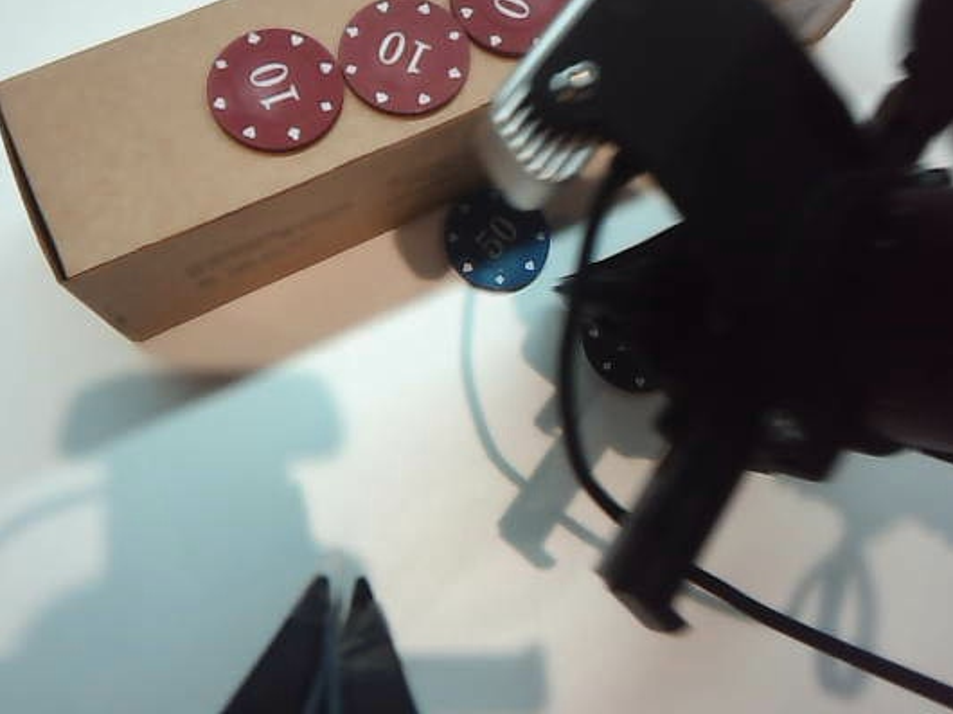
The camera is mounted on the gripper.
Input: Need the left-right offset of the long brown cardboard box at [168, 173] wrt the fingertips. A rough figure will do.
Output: left by 6 cm
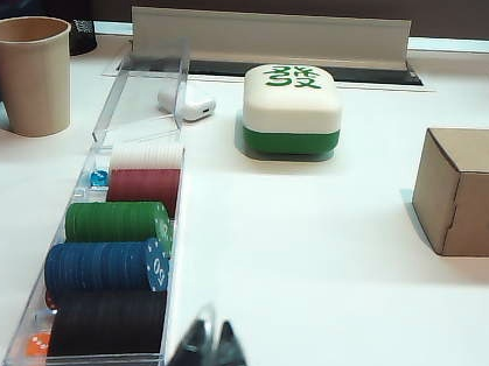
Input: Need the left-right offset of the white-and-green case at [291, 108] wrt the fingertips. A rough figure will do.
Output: right by 3 cm
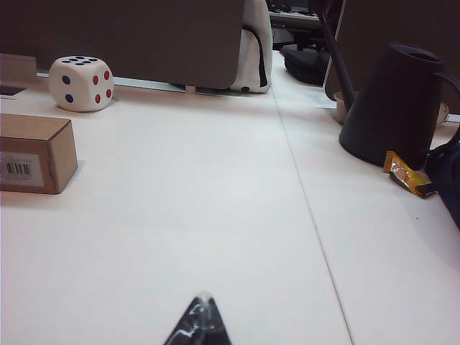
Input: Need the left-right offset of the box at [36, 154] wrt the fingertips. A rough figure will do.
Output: left by 21 cm
